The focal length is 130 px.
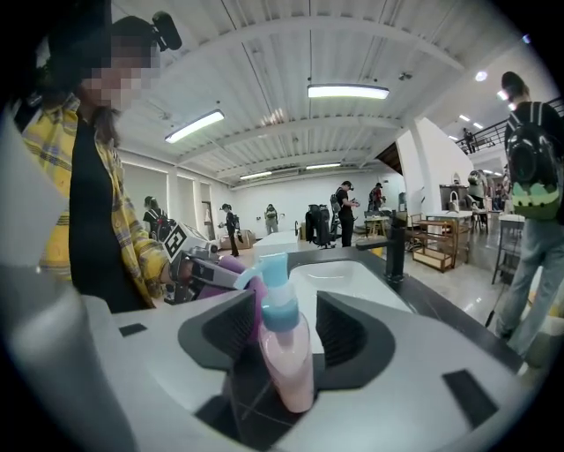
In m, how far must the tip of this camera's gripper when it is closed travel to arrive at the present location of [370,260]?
0.54

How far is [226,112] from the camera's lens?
1.80 metres

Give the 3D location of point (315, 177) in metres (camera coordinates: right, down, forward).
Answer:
(1.115, -1.776, 4.636)

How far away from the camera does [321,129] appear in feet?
8.88

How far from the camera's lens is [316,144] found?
11.214ft

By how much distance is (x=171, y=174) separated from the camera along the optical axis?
299.2 cm

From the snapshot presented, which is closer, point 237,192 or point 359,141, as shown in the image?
point 359,141

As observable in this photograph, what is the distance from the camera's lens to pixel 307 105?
1.90m

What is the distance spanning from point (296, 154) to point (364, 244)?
14.224 ft

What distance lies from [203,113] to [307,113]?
6.253 ft

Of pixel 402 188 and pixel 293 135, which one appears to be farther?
pixel 402 188

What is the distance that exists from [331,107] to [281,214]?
145.87 inches

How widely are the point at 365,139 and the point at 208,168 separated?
16.354 ft

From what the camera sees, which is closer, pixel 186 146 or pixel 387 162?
pixel 186 146

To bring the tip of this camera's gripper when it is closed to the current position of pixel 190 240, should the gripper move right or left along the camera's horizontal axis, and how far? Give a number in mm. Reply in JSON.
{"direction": "left", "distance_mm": 158}

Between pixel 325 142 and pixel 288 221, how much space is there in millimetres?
2934

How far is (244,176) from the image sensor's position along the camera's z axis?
464.2cm

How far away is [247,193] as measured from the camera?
5050mm

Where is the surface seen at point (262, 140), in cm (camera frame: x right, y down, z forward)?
(-58.1, -215.0, 298.2)

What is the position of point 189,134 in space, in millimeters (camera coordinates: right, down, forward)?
(-2010, -1919, 2092)

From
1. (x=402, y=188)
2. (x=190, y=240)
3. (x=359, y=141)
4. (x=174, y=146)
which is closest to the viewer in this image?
(x=190, y=240)

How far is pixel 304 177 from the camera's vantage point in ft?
15.21

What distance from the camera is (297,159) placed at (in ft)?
13.51

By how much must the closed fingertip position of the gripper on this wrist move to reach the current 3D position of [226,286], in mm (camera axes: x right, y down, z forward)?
(-81, 37, 74)

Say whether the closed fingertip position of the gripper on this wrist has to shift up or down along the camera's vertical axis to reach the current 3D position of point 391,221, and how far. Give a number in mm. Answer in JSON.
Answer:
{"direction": "up", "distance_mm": 69}

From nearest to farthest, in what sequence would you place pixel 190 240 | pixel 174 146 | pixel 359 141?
1. pixel 190 240
2. pixel 174 146
3. pixel 359 141

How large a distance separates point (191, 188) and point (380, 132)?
597.1cm
